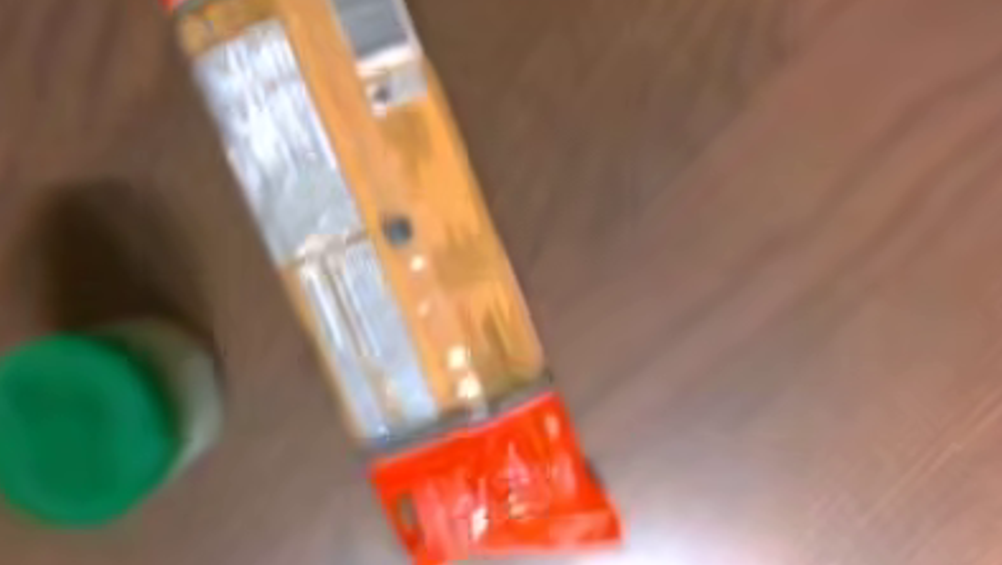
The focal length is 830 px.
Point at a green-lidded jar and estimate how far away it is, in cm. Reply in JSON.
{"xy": [92, 411], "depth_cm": 26.8}
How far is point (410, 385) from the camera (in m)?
0.317
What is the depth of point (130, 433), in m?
0.270
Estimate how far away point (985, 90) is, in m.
0.323
